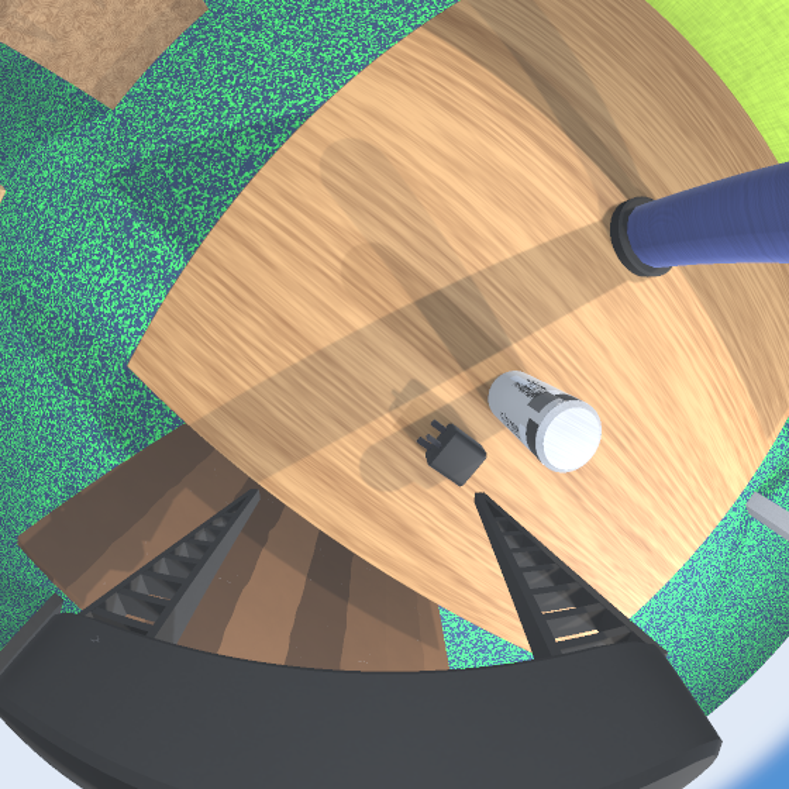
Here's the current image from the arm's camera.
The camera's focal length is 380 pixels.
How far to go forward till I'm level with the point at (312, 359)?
21.4 centimetres
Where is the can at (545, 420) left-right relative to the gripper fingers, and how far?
right by 11.4 centimetres
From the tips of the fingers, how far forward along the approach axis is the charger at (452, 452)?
18.2 centimetres
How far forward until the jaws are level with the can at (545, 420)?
8.5 centimetres
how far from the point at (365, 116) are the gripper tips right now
35.2 centimetres
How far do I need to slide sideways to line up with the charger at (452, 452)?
right by 6.9 centimetres
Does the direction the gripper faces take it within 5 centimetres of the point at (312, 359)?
no
